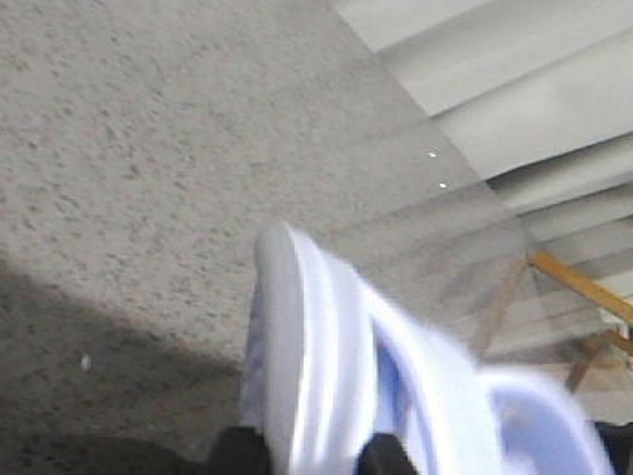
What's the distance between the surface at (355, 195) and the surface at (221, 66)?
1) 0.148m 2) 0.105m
1
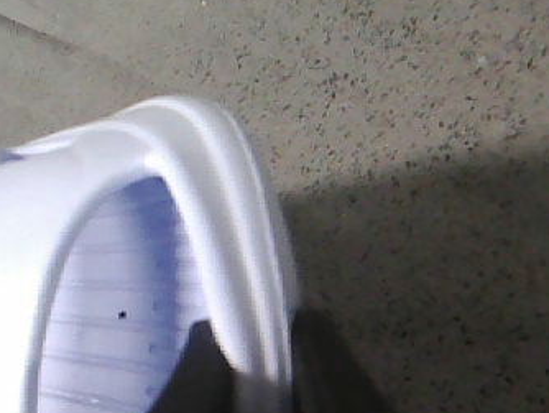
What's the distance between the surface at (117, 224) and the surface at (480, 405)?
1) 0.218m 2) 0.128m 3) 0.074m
2
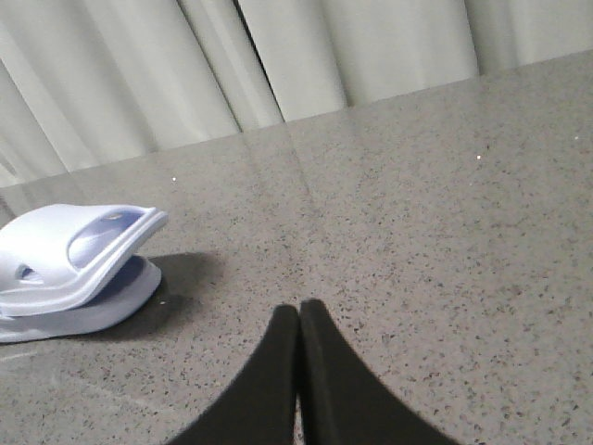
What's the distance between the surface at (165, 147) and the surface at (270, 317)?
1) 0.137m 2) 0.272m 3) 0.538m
3
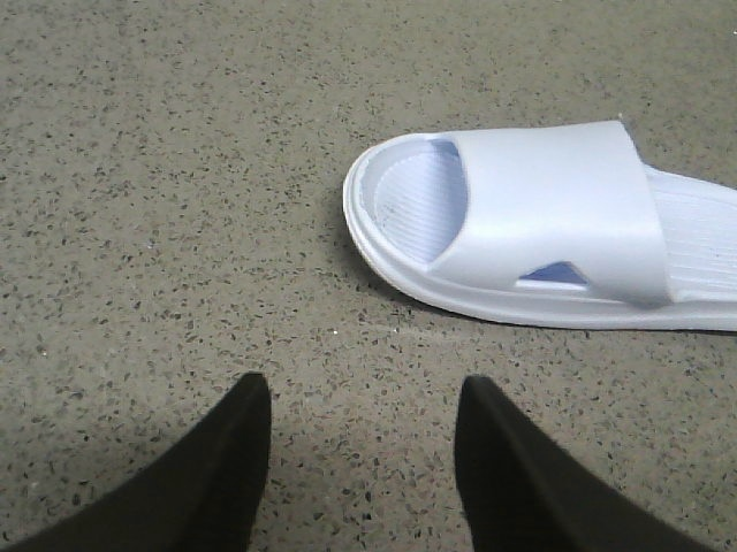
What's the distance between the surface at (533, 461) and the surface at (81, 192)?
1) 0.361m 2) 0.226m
2
